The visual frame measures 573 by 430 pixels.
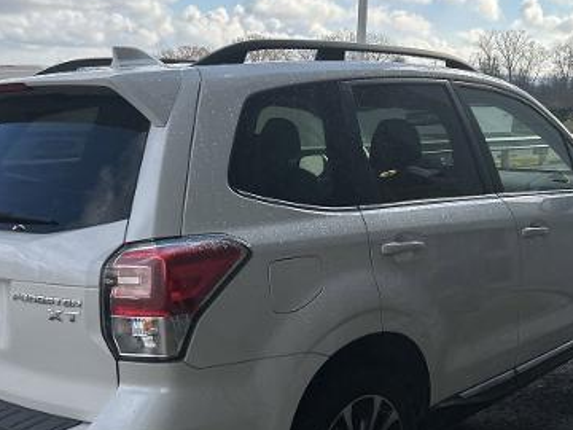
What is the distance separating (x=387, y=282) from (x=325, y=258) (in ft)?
1.09

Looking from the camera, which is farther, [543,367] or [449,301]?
[543,367]

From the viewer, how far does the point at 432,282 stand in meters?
3.02

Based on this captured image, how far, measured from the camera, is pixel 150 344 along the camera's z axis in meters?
2.22

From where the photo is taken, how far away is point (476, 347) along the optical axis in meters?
3.36

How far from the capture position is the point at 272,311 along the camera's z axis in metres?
2.40

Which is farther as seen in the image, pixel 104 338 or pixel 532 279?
pixel 532 279

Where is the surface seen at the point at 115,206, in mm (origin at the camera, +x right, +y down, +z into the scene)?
(-521, -26, 2391)

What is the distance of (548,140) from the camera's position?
4.27 m

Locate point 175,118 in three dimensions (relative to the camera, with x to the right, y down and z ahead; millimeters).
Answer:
(-344, -298, 2456)

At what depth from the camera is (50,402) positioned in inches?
94.2

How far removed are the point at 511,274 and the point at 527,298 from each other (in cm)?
22

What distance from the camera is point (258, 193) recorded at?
2536 mm

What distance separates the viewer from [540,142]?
168 inches

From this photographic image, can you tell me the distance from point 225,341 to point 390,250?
0.82 metres

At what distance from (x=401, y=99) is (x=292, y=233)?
1.05m

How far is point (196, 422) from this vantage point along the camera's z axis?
7.26ft

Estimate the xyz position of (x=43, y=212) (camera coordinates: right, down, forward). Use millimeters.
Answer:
(-784, -7, 2531)

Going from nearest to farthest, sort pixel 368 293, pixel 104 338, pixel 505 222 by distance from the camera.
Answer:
pixel 104 338
pixel 368 293
pixel 505 222

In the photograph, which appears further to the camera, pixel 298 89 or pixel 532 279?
pixel 532 279

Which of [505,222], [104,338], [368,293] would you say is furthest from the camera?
[505,222]

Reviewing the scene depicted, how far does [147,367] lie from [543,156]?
275 cm

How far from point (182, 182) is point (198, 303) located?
38cm
